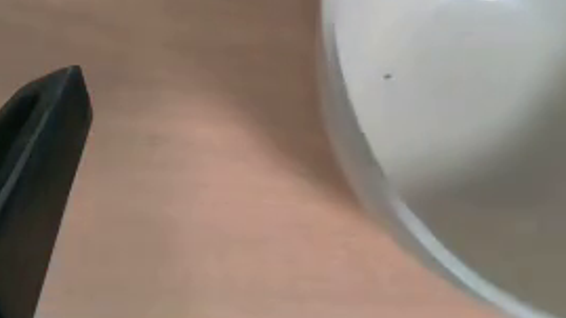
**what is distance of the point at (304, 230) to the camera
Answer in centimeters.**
Approx. 24.2 centimeters

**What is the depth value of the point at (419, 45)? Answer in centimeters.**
Approx. 24.8 centimeters

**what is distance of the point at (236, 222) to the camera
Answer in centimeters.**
Approx. 23.8 centimeters

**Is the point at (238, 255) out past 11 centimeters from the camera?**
Yep

